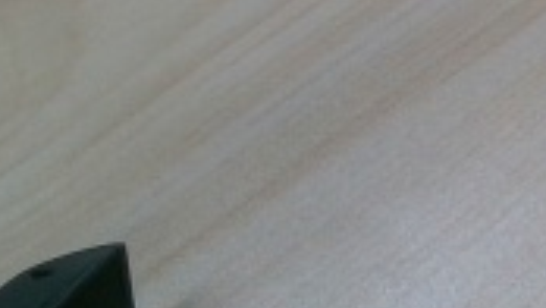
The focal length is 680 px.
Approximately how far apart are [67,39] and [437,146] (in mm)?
94

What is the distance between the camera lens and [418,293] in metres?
0.131

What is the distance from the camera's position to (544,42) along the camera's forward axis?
0.156 m

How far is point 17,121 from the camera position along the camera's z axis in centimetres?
16.8

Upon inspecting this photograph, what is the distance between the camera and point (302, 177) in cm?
14.7

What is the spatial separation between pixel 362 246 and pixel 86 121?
7.0cm

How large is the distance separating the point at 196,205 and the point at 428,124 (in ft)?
0.173

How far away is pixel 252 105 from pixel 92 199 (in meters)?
0.040

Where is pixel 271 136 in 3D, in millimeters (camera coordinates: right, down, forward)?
(0, -4, 154)

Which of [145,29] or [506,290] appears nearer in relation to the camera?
[506,290]

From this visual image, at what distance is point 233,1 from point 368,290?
0.084 metres

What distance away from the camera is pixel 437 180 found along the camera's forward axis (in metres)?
0.142

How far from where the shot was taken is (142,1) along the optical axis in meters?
0.183

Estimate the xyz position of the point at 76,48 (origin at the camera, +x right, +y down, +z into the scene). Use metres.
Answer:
(-0.045, -0.025, 0.177)

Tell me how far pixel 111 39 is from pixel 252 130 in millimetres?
46

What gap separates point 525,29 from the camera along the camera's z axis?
159 millimetres

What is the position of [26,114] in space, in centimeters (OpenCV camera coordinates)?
(-5.4, -0.8, 16.9)

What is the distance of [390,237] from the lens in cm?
13.6

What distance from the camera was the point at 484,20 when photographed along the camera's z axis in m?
0.162
